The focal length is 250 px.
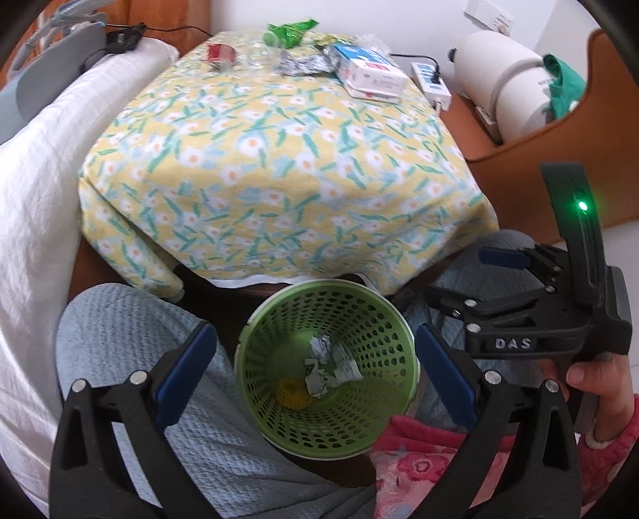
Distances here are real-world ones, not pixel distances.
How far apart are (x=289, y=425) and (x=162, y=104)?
0.484 metres

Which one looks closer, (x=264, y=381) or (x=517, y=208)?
(x=517, y=208)

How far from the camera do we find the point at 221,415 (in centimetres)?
15.1

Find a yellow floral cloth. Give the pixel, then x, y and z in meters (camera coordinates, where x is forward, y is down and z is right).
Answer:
(279,151), at (0.171, -0.081, -0.027)

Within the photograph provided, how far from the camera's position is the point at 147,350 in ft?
0.431

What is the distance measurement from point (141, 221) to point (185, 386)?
0.639 ft

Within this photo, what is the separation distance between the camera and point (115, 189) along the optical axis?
0.162 meters

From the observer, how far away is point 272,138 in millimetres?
171

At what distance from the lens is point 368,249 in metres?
0.277

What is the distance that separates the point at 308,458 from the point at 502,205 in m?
0.455

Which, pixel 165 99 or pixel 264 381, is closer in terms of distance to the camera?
pixel 165 99

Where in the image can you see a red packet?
(219, 54)

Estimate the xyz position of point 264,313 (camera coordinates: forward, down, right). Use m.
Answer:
(0.325, 0.074, -0.069)

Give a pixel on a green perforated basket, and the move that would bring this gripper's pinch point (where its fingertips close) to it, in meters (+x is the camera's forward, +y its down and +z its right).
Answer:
[279,383], offset (0.352, 0.234, -0.077)

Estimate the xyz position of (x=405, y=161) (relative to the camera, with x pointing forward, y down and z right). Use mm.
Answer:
(185, -83, 76)

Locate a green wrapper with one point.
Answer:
(289, 31)

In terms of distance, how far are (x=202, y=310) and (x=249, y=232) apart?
17.8 centimetres

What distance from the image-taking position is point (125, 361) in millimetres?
113

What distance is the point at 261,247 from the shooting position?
260 millimetres

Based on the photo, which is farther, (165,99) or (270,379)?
(270,379)

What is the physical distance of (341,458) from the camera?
9.71 inches
